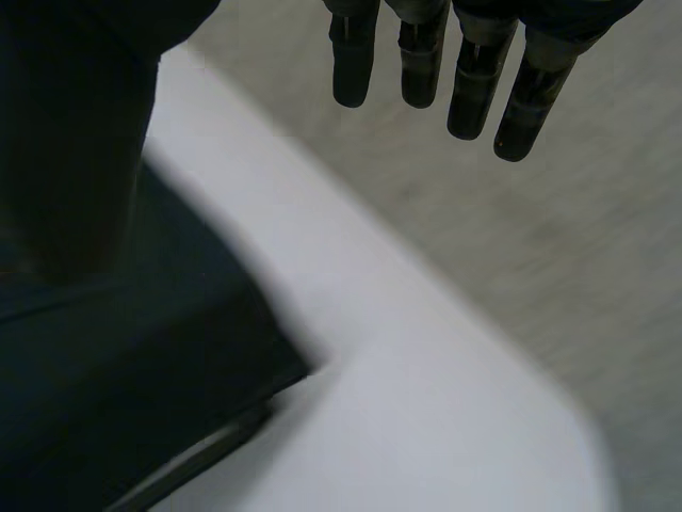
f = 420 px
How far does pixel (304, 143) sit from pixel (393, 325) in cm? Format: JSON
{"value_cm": 35.3}
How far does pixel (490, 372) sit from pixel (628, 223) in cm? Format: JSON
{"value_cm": 26.6}
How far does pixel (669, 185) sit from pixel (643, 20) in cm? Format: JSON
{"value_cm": 19.7}
